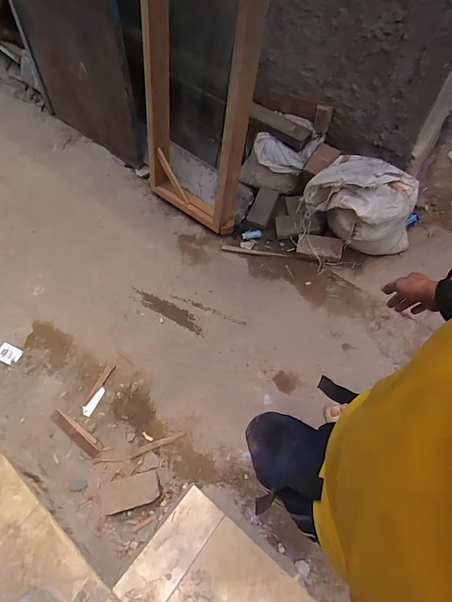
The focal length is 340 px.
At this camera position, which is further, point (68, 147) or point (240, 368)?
point (68, 147)

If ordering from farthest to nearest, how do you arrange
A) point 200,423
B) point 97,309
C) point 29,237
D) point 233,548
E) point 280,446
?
1. point 29,237
2. point 97,309
3. point 200,423
4. point 233,548
5. point 280,446

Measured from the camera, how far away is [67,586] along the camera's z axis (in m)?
1.15

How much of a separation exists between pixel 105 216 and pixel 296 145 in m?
1.11

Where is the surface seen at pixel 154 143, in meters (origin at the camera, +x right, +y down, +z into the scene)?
(-0.370, -0.819, 1.775)

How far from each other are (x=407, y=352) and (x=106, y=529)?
138.4 centimetres

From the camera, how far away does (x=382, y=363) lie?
1.47 m

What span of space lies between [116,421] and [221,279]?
807mm

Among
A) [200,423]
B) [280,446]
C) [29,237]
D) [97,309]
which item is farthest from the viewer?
[29,237]

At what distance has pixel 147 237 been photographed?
186.8cm

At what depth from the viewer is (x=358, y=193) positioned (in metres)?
1.44

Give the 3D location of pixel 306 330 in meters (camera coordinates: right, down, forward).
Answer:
(0.374, 0.137, 1.596)

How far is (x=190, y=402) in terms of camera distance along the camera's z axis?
4.890ft

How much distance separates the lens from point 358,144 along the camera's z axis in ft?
5.41

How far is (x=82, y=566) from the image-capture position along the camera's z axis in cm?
115.7

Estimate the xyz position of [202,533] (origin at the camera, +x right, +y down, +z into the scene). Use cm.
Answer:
(-8.5, 83.7, 125.0)

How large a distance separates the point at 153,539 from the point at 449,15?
2041 millimetres

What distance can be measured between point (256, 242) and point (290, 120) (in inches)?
23.87

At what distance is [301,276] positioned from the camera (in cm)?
170.1

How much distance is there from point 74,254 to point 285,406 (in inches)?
53.26

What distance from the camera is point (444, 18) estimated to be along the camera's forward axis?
113.0cm

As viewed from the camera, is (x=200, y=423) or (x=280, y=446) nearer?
(x=280, y=446)

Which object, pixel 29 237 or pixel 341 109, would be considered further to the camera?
pixel 29 237
